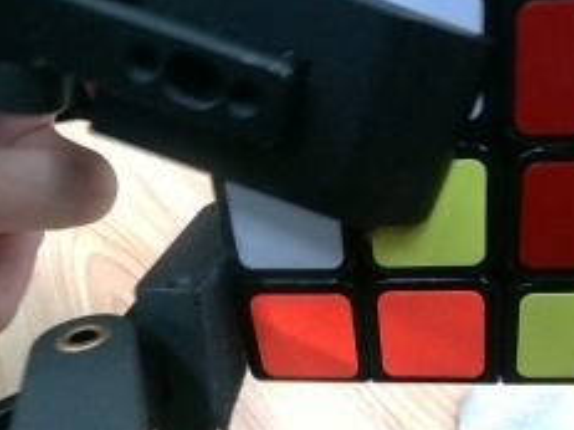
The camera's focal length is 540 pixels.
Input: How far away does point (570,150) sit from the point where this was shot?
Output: It's 6.3 centimetres away.
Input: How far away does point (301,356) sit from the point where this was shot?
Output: It's 8.5 centimetres away.
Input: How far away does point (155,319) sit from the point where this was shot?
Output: It's 7.2 centimetres away.
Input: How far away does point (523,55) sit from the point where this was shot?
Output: It's 5.9 centimetres away.
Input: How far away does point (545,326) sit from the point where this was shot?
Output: It's 7.5 centimetres away.
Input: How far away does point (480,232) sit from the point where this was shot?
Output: It's 7.0 centimetres away.
